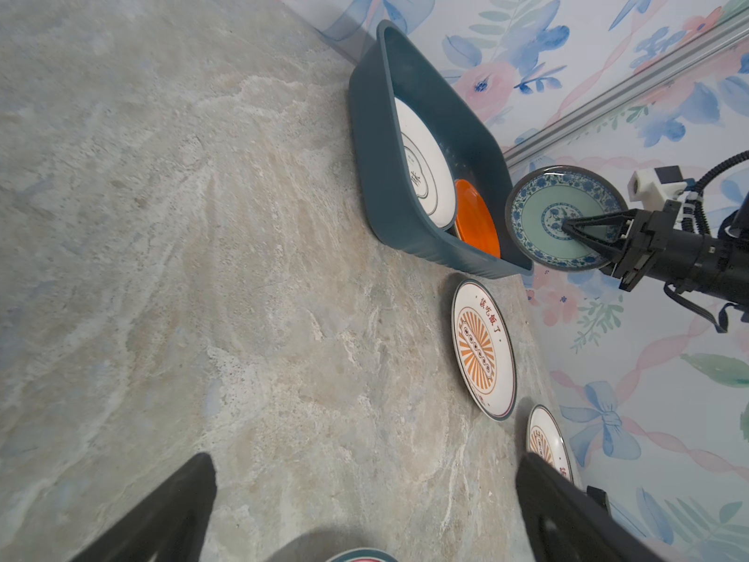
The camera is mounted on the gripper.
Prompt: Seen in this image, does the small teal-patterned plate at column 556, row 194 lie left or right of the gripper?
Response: Right.

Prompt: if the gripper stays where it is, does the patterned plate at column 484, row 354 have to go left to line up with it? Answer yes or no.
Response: Yes.

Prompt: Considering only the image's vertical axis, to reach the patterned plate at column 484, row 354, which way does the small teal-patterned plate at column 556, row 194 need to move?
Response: Down.

